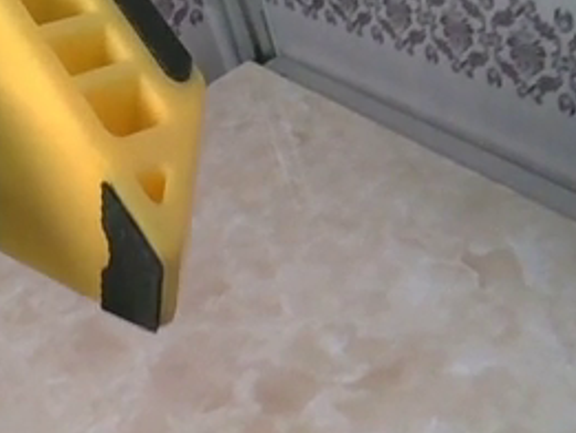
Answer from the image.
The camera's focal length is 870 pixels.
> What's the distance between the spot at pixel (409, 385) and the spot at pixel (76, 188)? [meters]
Approximately 0.378 m
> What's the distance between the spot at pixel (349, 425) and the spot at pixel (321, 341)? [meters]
Approximately 0.067 m
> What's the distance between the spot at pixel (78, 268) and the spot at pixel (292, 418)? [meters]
Approximately 0.362 m
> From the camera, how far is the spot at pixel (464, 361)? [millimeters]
Approximately 489 mm
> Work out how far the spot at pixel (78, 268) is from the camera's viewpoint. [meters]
Approximately 0.140 m
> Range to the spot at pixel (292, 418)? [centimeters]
Approximately 48.5 cm
